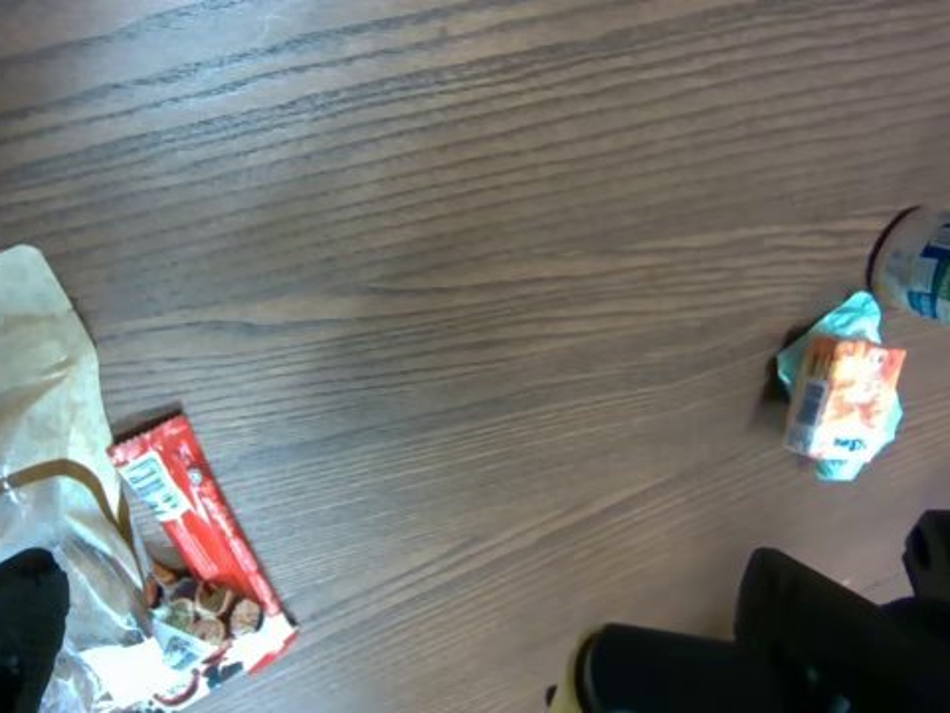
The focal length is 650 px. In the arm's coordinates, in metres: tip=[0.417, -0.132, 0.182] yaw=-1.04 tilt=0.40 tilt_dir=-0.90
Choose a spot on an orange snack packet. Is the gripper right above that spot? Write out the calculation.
Orange snack packet: pixel (848, 379)
Spot straight below the gripper: (200, 269)
Gap right in the image ≈ 0.364 m
Gap up in the image ≈ -0.091 m
Image right, in the arm's axes = (cos(yaw), sin(yaw)) = (cos(-1.04), sin(-1.04)) = (0.506, -0.862)
Image up, in the arm's axes = (-sin(yaw), cos(yaw)) = (0.862, 0.506)
Move = gap right * image right + gap up * image up = 0.364 * (0.506, -0.862) + (-0.091) * (0.862, 0.506) = (0.106, -0.360) m
Goal = tip + move = (0.417, -0.132) + (0.106, -0.360) = (0.523, -0.492) m
Distance to move = sqrt(0.106^2 + (-0.360)^2) = 0.375 m
Lined up (within 0.02 m)? 0.375 >= 0.02, so no
